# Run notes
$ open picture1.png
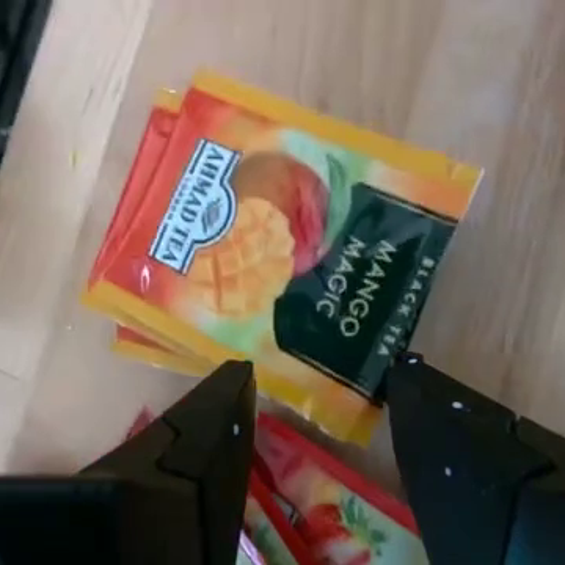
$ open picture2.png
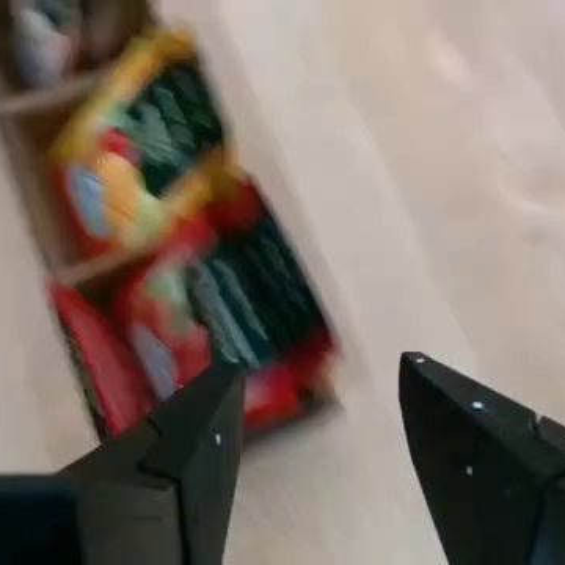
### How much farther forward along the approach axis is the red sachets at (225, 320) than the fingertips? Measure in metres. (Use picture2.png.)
approx. 0.059 metres

